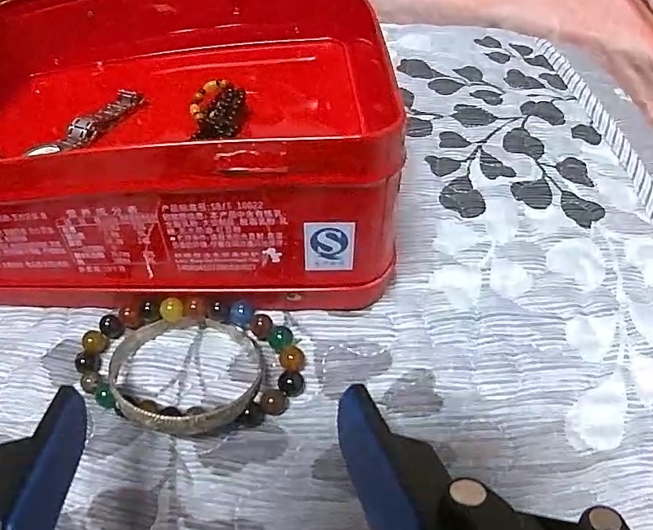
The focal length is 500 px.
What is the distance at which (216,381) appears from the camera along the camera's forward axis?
0.500 feet

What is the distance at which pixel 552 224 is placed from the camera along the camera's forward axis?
0.200m

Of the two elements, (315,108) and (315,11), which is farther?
(315,11)

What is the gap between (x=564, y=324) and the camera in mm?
166

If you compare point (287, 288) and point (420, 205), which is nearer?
point (287, 288)

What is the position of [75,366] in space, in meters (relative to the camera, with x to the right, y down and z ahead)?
(-0.084, 0.035, 0.153)

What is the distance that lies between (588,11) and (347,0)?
1.760ft

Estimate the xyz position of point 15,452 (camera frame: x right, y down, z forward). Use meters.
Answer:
(-0.055, 0.035, 0.075)

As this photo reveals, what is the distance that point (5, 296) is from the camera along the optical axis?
0.164 metres

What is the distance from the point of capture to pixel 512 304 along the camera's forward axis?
0.173 meters

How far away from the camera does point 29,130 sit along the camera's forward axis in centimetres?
26.4

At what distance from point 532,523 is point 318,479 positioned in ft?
0.226

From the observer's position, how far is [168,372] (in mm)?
153

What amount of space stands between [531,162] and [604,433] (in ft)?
0.446

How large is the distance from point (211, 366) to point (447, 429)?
0.077m

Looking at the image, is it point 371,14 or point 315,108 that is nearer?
point 371,14

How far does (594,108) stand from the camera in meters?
0.270
